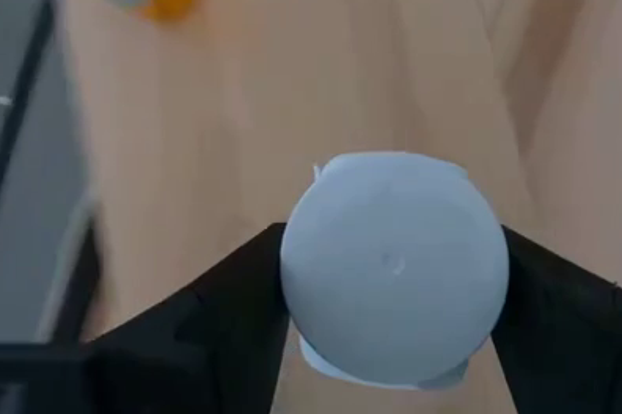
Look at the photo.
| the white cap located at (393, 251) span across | 38 mm. |
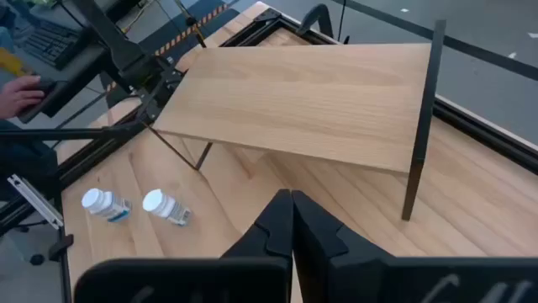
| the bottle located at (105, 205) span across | 50 mm. |
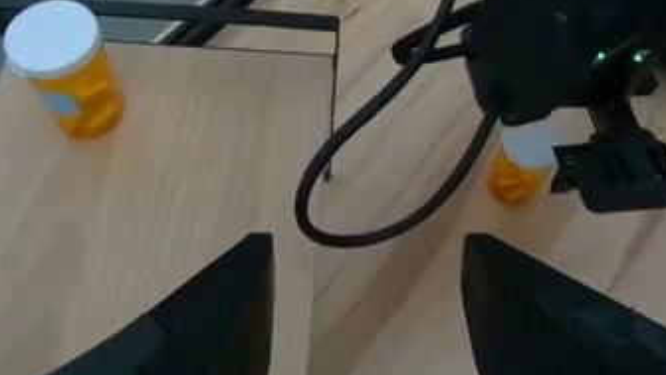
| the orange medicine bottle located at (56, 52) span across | 39 mm. |
